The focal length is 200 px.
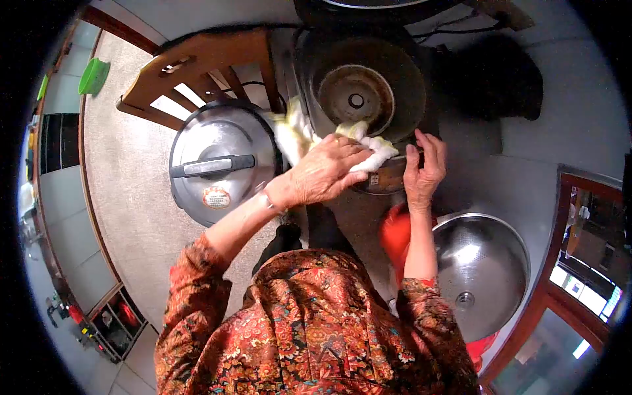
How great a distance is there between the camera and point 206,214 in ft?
1.654

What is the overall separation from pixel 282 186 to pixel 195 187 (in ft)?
1.166

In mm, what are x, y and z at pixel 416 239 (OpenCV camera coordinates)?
(164, 76, 355)

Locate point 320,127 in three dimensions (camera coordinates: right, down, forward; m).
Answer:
(-0.014, -0.121, 0.326)

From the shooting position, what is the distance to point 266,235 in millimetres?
1300

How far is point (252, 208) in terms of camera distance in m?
0.279

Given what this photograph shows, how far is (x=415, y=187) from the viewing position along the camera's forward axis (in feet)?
1.045

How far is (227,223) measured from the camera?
0.271m

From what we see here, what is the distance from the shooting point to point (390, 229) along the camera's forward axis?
1.165 metres

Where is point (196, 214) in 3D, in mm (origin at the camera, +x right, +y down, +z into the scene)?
(-393, 43, 507)

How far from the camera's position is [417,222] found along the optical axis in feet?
1.141

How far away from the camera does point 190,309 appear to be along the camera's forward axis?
180mm

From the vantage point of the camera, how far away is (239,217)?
0.275 metres

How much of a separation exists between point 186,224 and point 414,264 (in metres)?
1.502
